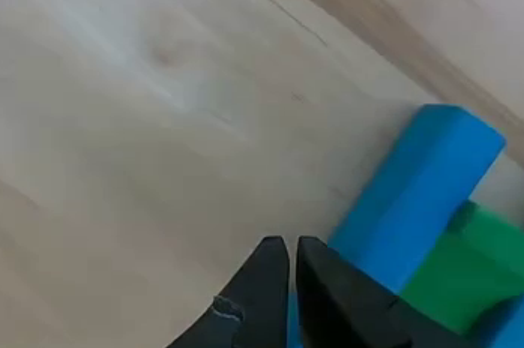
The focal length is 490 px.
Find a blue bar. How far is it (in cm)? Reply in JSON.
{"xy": [398, 224], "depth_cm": 11.5}
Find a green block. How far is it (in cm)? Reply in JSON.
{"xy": [481, 267], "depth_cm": 12.1}
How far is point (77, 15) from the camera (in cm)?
12.8
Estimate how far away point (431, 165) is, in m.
0.11
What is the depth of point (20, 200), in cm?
13.6
